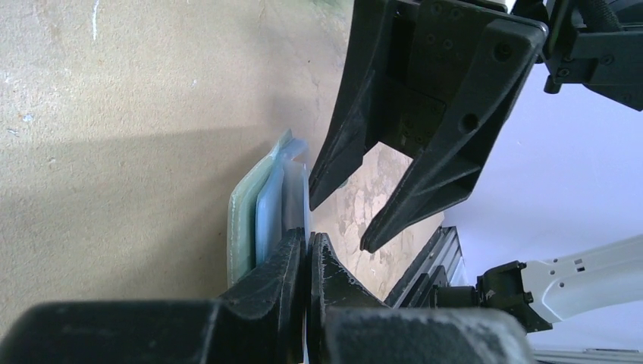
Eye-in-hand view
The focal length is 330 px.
Next, the distance between the surface at (78, 263) and the surface at (302, 224).
1: 0.097 m 2: 0.047 m
1: 0.097 m
Next, the distance between the surface at (608, 300) and the surface at (506, 189).
1: 0.351 m 2: 0.737 m
1: 0.351 m
Next, the distance between the surface at (79, 30) and the surface at (539, 343).
1: 0.605 m 2: 0.899 m 3: 1.337 m 4: 1.987 m
2: 0.899 m
How far into the scene is the surface at (539, 343), counting from the camera?
1: 0.361 m 2: 0.700 m
2: 0.700 m
Please identify which of the surface at (79, 30) and the surface at (506, 189) is nearest the camera.
1: the surface at (506, 189) 2: the surface at (79, 30)
2: the surface at (79, 30)
What's the z-distance of the surface at (302, 224) from the camera?
1: 0.262 m 2: 0.153 m 3: 0.447 m
2: 0.153 m
